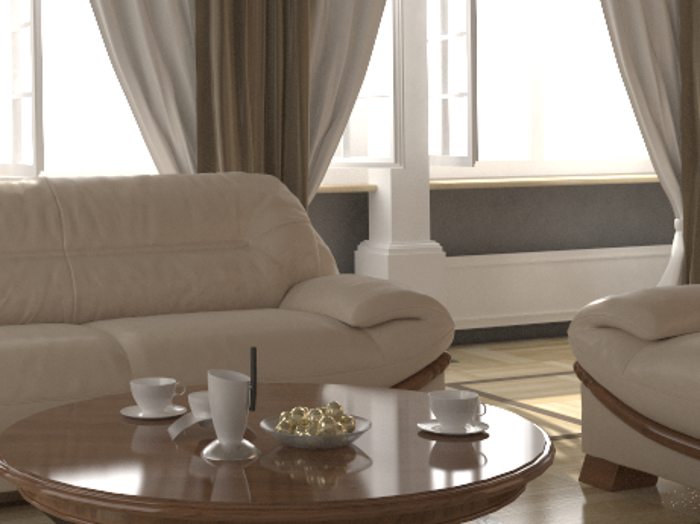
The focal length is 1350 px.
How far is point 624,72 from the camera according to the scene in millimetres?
6195

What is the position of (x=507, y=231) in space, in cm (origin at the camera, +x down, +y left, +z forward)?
(-16, -78, 681)

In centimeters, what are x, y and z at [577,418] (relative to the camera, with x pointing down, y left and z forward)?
(55, -80, 496)

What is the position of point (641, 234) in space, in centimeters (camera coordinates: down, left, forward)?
(-15, -151, 721)

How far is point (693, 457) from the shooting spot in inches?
144

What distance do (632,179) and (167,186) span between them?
312cm

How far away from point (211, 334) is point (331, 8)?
2086 millimetres

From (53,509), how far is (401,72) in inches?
142

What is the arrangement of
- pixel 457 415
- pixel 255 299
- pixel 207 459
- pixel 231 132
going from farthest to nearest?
pixel 231 132
pixel 255 299
pixel 457 415
pixel 207 459

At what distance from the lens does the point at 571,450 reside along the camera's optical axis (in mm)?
4465

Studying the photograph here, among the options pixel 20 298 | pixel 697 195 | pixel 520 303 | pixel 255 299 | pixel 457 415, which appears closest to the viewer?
pixel 457 415

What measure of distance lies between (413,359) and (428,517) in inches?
64.5

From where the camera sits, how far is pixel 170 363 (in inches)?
147

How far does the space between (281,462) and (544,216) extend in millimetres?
4495

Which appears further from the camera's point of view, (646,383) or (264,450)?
(646,383)

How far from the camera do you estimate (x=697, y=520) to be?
12.1ft

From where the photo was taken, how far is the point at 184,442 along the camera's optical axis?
2754mm

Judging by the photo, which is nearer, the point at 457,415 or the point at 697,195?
the point at 457,415

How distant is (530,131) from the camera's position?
6.97 meters

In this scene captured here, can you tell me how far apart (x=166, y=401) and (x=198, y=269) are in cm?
134

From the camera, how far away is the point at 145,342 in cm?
373

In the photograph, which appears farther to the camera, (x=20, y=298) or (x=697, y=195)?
(x=697, y=195)

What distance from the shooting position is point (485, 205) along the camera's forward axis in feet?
22.1
